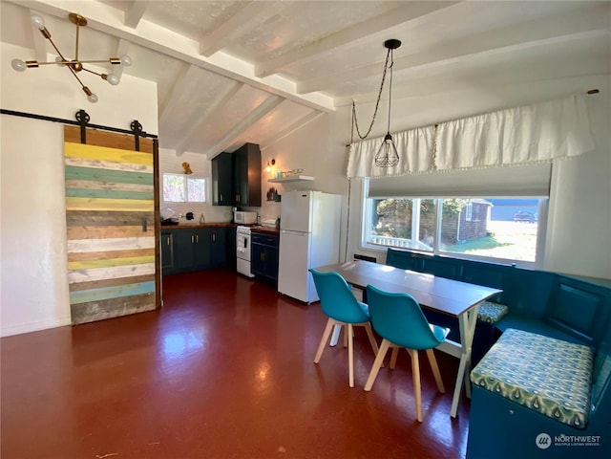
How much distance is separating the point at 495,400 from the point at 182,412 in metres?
1.85

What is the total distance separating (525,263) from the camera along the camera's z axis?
8.46 ft

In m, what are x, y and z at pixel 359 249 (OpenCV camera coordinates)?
(0.77, 0.28, 3.94)

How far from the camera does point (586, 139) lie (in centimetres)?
214

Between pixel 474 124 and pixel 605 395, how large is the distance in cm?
232

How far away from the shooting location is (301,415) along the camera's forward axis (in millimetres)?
1833

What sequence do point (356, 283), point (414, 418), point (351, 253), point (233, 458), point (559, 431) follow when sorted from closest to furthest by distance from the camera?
point (559, 431) → point (233, 458) → point (414, 418) → point (356, 283) → point (351, 253)

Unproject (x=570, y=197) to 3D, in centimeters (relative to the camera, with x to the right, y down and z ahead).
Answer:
(219, -26, 229)

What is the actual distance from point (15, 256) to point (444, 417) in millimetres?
4021

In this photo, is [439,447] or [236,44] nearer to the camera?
[439,447]

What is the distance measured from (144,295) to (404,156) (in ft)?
11.7

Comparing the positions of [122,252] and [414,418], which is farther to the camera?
[122,252]

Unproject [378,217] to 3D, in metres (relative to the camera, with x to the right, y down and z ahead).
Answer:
(1.01, -0.16, 3.83)

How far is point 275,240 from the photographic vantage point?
4473mm

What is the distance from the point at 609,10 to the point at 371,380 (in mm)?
2942

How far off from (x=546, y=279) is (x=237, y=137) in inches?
183

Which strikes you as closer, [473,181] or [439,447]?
[439,447]

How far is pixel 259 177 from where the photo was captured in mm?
5738

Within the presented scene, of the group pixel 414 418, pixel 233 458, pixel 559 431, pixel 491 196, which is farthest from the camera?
pixel 491 196

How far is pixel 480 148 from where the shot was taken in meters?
2.66

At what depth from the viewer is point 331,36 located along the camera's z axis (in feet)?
8.16

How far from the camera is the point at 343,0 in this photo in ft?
6.75

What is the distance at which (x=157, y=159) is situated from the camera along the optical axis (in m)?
3.44
